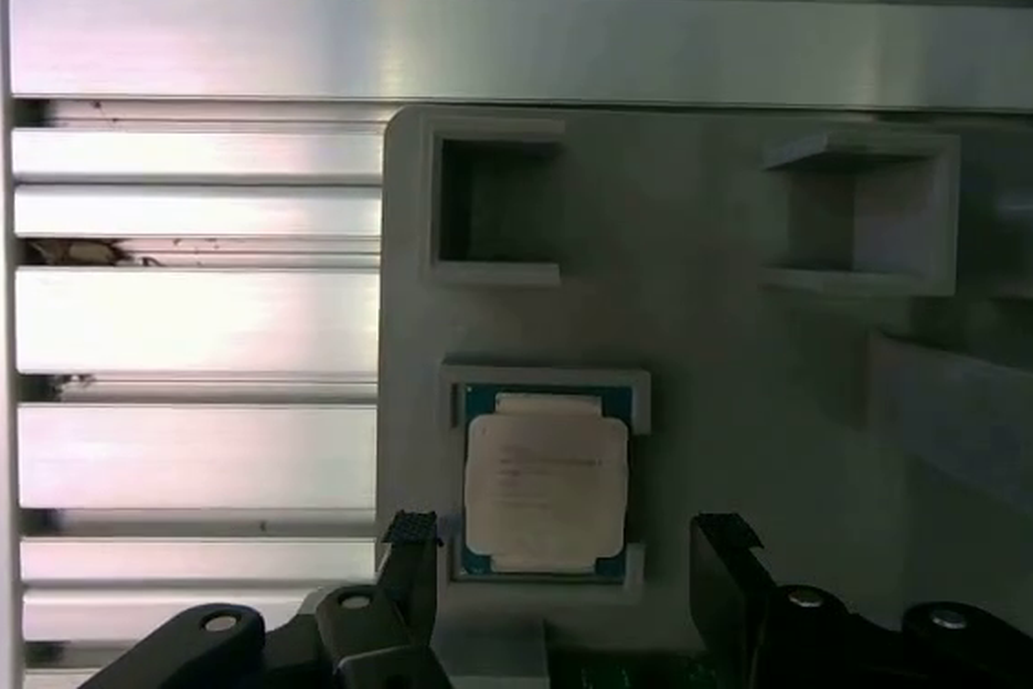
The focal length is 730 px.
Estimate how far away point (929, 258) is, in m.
0.171
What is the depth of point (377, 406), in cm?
20.6
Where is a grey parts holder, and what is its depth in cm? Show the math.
Position in the image: (874, 190)
Edge pixels: (788, 212), (957, 212)
Size in pixels = 957 − 788 = 169 px
Physical size ≈ 4.5 cm
Depth = focal length × physical size ÷ size in pixels = 730 × 4.5 ÷ 169 = 19.4 cm
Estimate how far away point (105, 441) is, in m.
0.210
